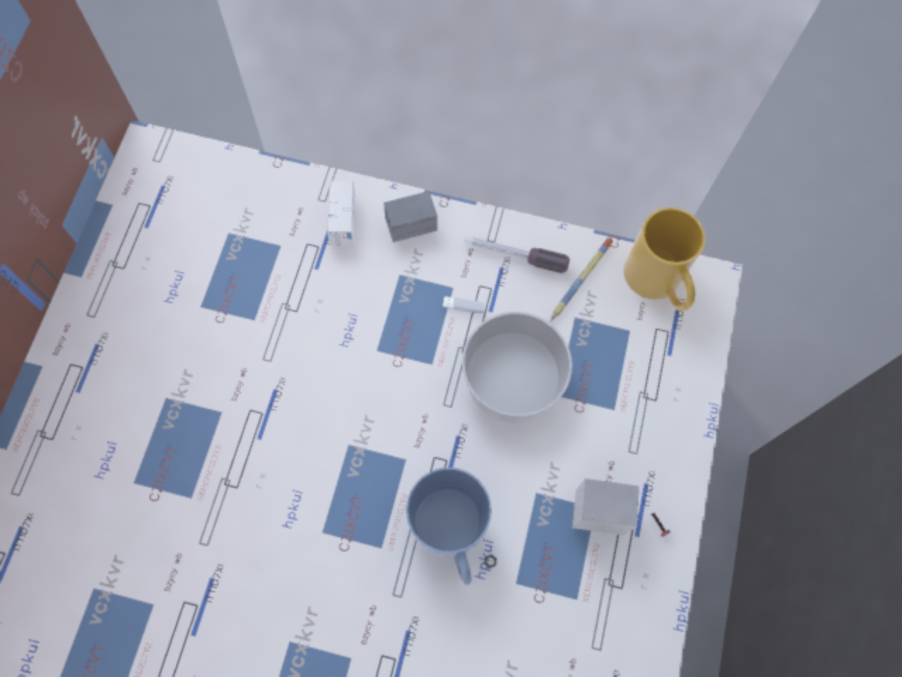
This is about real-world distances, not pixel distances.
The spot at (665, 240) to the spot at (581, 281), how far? roughly 11.2 cm
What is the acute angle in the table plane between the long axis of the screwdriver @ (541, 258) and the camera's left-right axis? roughly 15 deg
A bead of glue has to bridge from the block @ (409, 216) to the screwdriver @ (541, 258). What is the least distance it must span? roughly 3.6 cm
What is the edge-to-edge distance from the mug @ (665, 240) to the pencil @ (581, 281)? roughly 2.4 cm
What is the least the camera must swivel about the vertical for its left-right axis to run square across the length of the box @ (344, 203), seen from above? roughly 4 deg
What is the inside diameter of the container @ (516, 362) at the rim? roughly 11.6 cm
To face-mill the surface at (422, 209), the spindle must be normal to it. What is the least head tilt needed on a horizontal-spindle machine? roughly 90 deg
